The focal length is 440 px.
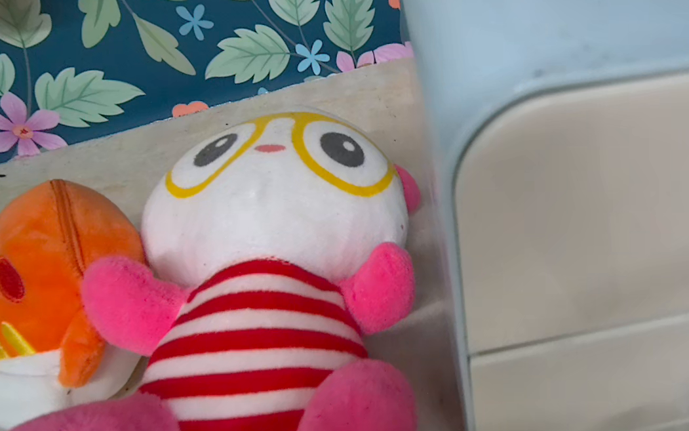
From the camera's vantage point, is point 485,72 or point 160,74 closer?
point 485,72

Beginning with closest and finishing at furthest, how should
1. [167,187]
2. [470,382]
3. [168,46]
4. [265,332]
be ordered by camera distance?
[470,382], [265,332], [167,187], [168,46]

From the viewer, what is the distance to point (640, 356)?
3.52 inches

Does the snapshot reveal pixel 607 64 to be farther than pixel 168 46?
No

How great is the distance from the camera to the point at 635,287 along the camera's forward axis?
76 millimetres

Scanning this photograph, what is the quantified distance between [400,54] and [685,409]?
427 mm

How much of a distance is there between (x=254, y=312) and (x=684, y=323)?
0.137 meters

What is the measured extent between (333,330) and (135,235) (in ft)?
0.351

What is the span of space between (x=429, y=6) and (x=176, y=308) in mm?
152

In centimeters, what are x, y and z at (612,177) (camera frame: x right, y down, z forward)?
(4.1, -0.5, 6.0)

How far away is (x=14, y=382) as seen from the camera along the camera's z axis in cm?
20.2

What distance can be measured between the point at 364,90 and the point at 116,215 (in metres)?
0.264

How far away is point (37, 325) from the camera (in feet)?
0.655

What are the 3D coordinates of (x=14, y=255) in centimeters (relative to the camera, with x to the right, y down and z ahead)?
(-12.6, 1.5, 20.4)

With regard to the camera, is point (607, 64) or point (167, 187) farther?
point (167, 187)

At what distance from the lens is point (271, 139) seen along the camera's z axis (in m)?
0.216

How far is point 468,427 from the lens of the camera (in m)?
0.112

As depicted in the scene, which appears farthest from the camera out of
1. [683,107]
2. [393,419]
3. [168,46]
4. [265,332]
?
[168,46]

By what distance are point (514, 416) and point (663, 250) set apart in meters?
0.057

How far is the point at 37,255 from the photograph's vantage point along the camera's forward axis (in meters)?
0.202

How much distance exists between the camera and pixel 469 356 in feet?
0.296

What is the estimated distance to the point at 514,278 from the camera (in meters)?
0.074

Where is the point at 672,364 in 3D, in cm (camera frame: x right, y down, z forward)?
(7.9, 3.4, 9.2)
